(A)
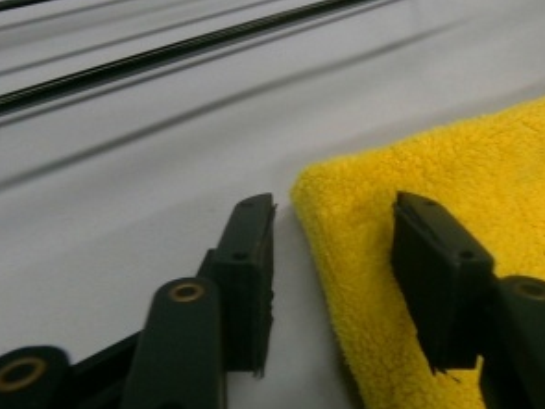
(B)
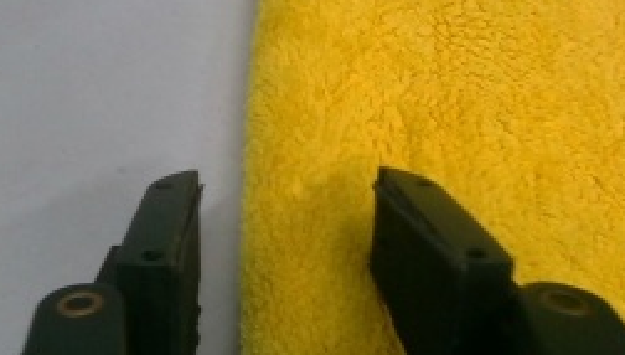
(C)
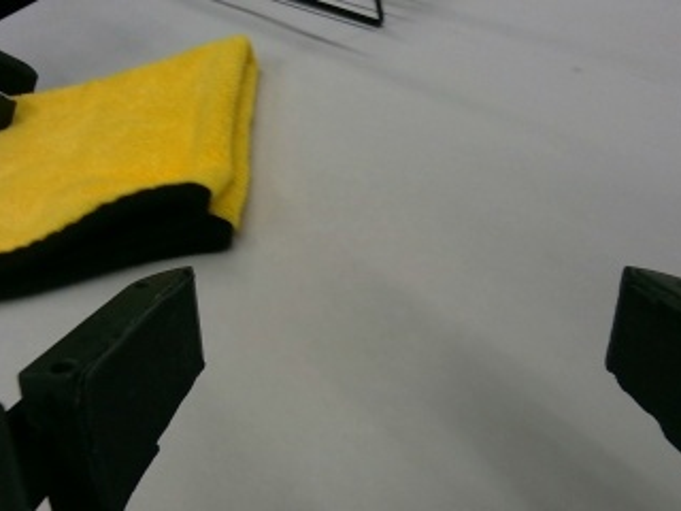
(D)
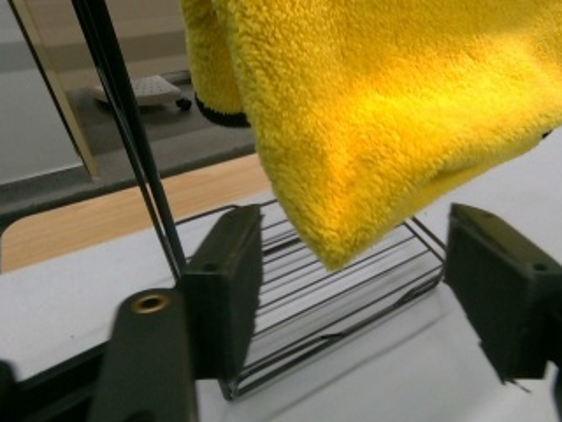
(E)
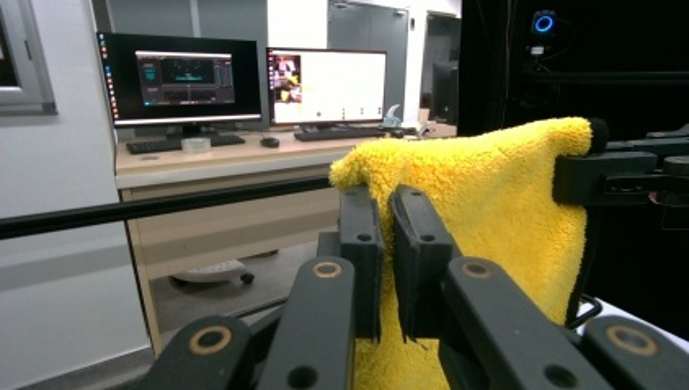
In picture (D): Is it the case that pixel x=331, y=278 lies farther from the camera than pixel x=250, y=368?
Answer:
yes
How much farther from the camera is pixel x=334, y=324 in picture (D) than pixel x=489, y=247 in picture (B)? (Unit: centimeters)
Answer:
22.8 centimetres
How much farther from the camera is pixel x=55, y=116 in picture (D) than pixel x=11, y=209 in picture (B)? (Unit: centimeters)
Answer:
112.2 centimetres
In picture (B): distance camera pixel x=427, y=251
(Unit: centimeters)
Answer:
7.9 centimetres
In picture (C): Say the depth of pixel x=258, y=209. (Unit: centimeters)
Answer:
21.6 centimetres
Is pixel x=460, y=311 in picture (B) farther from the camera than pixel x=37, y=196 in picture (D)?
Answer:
no
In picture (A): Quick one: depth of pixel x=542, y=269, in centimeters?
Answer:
10.2 centimetres
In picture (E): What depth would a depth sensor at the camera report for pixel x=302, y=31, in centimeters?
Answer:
459.8 centimetres
